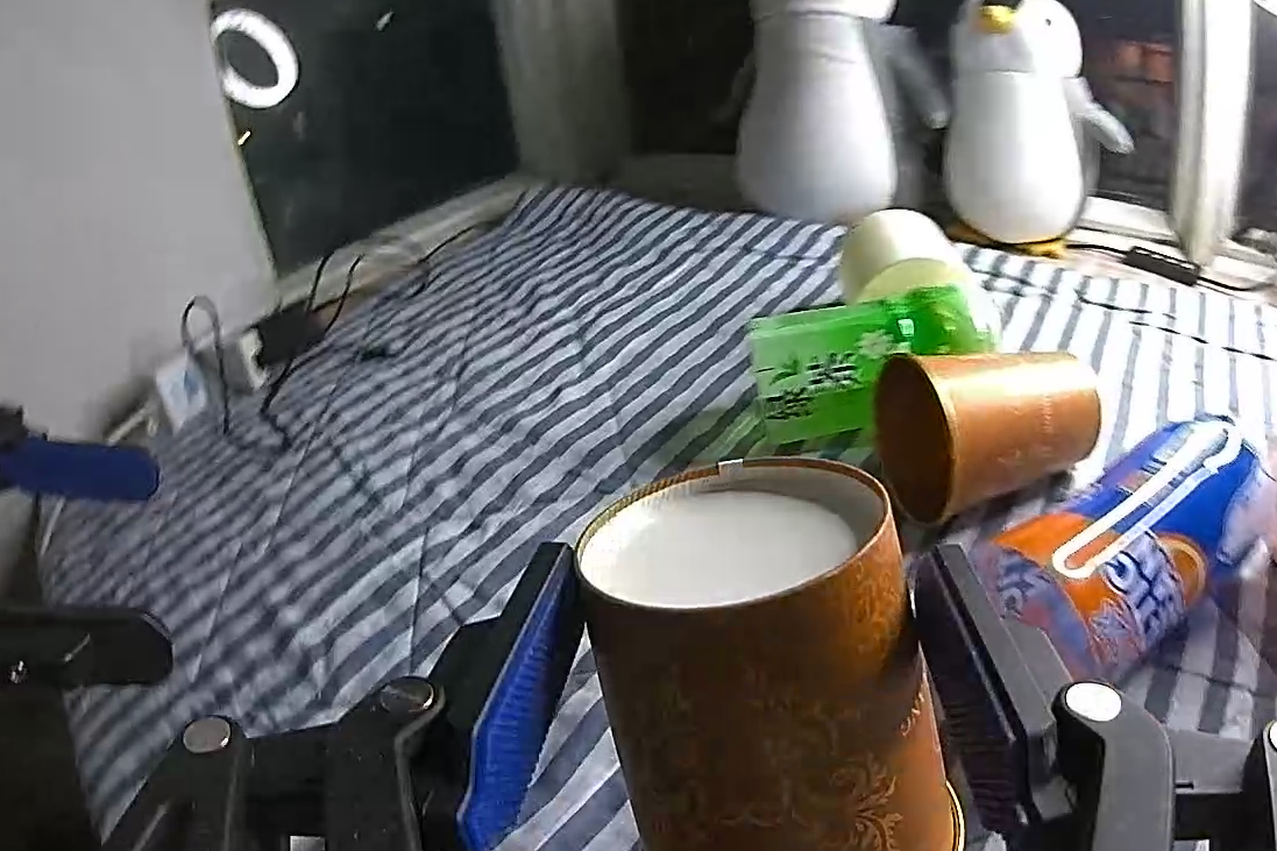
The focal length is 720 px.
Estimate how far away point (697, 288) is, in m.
0.544
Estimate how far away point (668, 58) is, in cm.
82.8
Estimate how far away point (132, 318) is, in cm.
47.8
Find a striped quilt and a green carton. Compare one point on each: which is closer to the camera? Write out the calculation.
Striped quilt: at (566, 360), depth ≈ 46.4 cm
Green carton: at (817, 366), depth ≈ 33.3 cm
Comparison: 33.3 < 46.4
Closer: green carton
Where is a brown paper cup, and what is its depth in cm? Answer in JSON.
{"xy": [799, 823], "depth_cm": 9.1}
